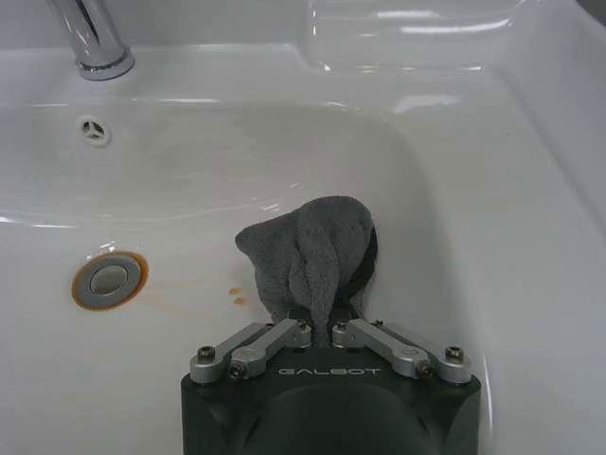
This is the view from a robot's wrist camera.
measured depth of the orange stain at (232, 292) (mm):
308
the drain at (109, 277) / the orange stain at (232, 292) distance (mm):
116
Euclidean the spot at (329, 89)–the spot at (316, 92) (mm):
11
larger camera distance the drain at (109, 277) or the spot at (166, 369):
drain at (109, 277)
